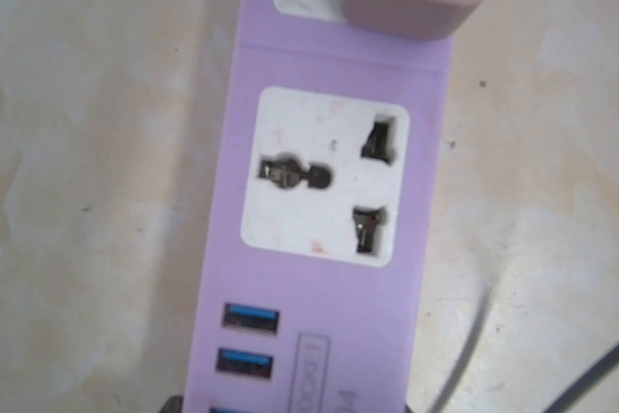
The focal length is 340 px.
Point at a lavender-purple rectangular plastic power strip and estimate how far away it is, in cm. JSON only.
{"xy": [331, 398], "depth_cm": 6.9}
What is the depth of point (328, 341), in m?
0.069
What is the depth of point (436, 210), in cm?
9.7
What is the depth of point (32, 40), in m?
0.102
